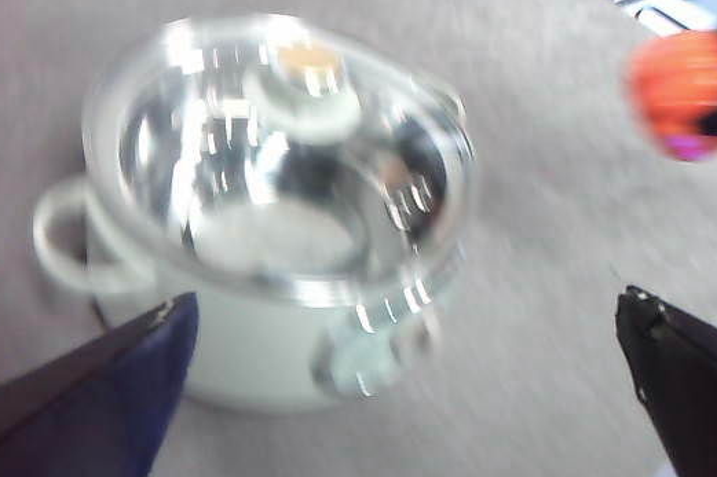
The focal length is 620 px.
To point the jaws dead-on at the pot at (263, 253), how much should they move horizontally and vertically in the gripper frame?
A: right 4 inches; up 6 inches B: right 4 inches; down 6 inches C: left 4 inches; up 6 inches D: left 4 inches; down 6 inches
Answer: D
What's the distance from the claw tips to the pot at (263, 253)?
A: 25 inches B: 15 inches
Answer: B
